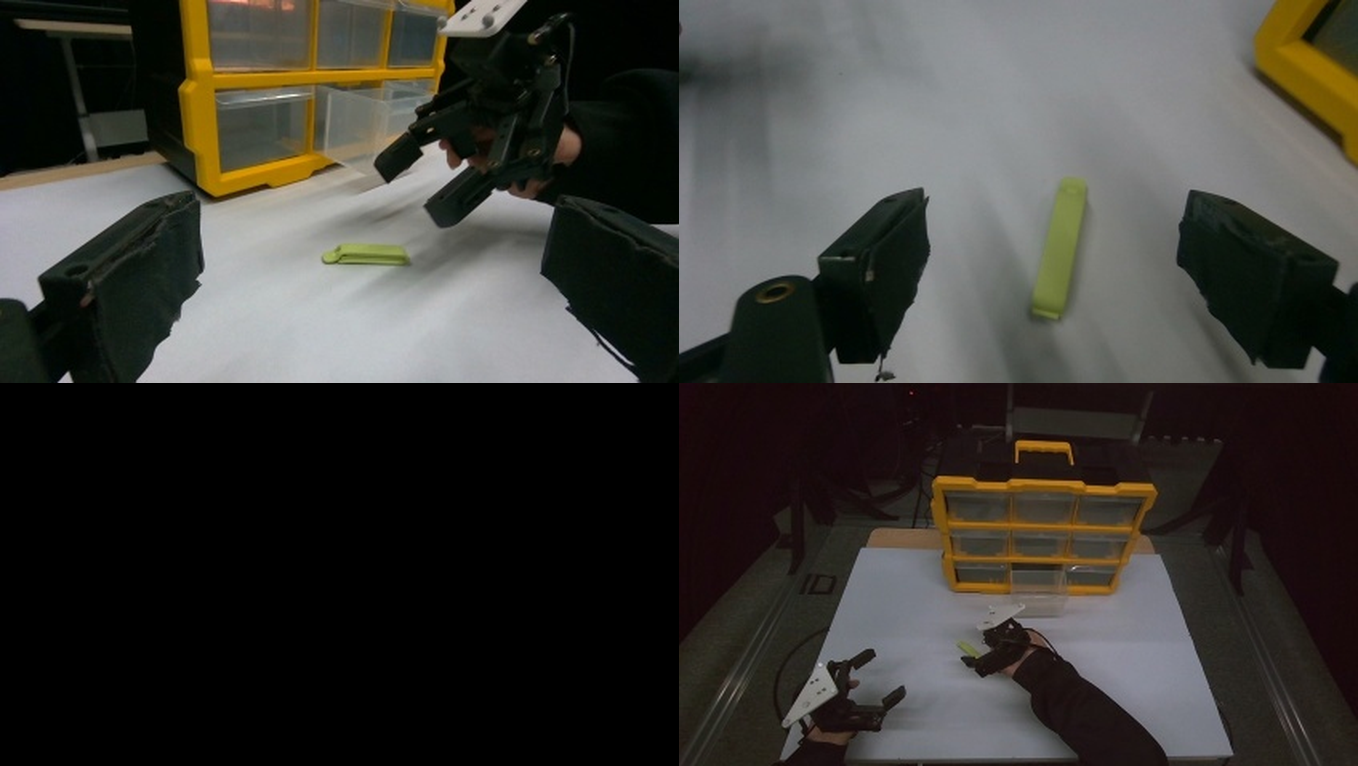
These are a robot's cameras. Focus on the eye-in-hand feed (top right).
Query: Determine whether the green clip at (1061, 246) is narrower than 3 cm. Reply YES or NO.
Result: YES
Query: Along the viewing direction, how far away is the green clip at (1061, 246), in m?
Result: about 0.146 m
